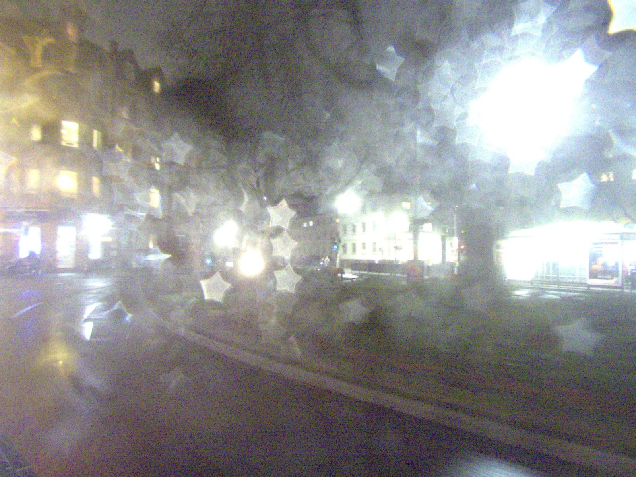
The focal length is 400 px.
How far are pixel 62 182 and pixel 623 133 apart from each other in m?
65.5

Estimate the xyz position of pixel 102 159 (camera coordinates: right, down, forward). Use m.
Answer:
(-16.96, -6.07, 30.60)

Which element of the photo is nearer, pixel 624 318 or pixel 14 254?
pixel 624 318

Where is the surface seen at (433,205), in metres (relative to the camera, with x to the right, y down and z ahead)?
(16.52, -4.61, 57.16)

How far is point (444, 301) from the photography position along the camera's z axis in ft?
25.4

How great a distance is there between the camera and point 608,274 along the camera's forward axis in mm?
17164

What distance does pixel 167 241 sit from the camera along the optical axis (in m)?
38.0

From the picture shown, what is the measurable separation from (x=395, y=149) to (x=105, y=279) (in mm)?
19281

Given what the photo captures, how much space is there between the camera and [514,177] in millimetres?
55598

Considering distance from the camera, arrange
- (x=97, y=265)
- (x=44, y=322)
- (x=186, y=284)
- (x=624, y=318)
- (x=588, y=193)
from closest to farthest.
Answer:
(x=624, y=318) < (x=44, y=322) < (x=186, y=284) < (x=97, y=265) < (x=588, y=193)

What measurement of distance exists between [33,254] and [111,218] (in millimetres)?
6683

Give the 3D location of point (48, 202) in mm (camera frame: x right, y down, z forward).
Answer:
(-19217, -2532, 27674)

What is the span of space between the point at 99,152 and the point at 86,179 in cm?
311

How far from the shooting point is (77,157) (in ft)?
91.5

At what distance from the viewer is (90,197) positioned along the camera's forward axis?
2970 centimetres

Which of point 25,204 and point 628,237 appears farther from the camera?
point 25,204

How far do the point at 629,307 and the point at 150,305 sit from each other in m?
10.9

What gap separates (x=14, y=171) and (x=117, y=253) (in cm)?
917

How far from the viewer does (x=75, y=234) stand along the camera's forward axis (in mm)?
28634

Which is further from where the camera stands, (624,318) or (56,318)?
(56,318)

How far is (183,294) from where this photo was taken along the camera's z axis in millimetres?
11825

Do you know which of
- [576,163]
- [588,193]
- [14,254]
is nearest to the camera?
[14,254]

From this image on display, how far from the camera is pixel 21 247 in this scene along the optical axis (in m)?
27.6
